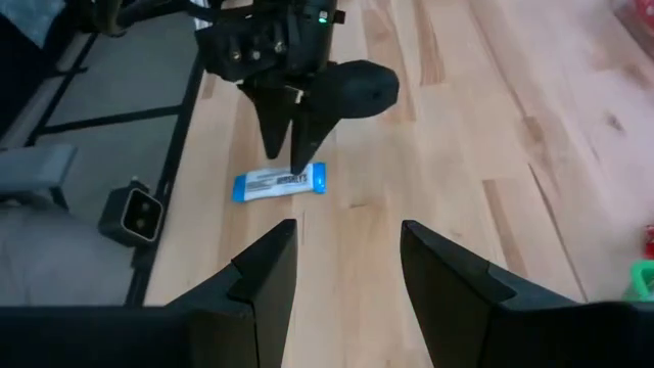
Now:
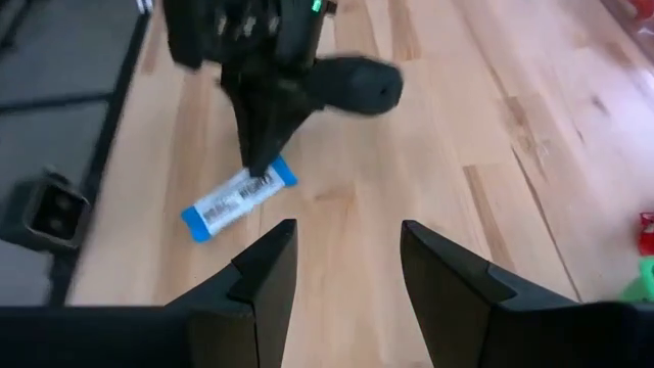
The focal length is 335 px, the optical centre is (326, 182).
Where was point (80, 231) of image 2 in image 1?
[158, 230]
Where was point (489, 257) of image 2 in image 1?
[503, 262]
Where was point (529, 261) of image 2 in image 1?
[540, 266]
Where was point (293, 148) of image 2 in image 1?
[331, 160]
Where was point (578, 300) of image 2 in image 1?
[584, 301]
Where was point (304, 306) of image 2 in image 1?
[338, 297]
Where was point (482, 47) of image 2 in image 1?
[505, 71]
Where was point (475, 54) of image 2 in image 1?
[498, 78]
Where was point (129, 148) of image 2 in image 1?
[193, 161]
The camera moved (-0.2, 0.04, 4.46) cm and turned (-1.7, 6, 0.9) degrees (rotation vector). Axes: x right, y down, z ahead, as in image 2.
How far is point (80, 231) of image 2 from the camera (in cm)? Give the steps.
In image 1: (158, 230)
Lens distortion: small
Corrected for the turn = (158, 230) rotated by (1.7, -6, -0.9) degrees = (113, 226)
Parallax in x = 113 - 80 = 33 px
Pixels from centre = 113 - 326 = -213 px
Depth = (focal length × move right - pixels from centre × move ahead) / parallax = (335 × (-0.2) - (-213) × 4.46) / 33 = (-67 - (-949.98)) / 33 = 882.98 / 33 = 26.8 cm
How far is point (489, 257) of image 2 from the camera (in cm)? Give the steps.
In image 1: (503, 262)
Lens distortion: small
Corrected for the turn = (503, 262) rotated by (1.7, -6, -0.9) degrees = (460, 246)
Parallax in x = 460 - 489 = -29 px
Pixels from centre = 460 - 326 = 134 px
Depth = (focal length × move right - pixels from centre × move ahead) / parallax = (335 × (-0.2) - 134 × 4.46) / (-29) = (-67 - 597.64) / (-29) = -664.64 / (-29) = 22.9 cm
